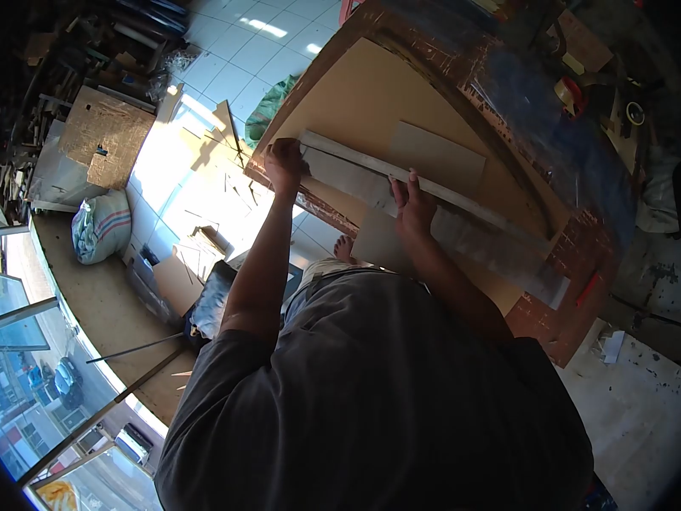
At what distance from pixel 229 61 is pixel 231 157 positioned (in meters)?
0.827

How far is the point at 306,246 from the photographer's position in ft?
4.998

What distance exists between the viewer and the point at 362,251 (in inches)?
23.16

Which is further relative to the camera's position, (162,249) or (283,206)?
(162,249)

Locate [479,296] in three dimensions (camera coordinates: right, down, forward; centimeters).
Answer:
(24.9, 7.5, 41.9)

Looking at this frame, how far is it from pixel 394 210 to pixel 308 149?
246mm

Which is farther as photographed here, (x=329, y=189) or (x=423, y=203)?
(x=329, y=189)

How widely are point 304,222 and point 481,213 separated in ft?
3.839

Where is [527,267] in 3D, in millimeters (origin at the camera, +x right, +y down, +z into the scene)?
(501, 36, 571)

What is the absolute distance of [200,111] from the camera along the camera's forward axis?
146.3 cm

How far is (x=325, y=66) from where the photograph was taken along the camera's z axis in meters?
0.532

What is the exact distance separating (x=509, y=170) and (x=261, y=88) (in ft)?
5.205

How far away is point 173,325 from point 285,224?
5.760ft

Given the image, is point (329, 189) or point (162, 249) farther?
point (162, 249)

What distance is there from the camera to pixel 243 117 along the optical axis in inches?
56.02

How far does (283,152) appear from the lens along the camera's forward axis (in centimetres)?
53.4

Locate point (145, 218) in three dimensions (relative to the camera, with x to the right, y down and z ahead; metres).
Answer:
(-1.552, -0.283, 1.640)

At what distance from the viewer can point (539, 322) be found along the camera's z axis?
1.962ft

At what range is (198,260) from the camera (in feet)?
5.043

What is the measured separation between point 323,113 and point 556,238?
0.709 meters

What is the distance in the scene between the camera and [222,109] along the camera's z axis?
57.21 inches
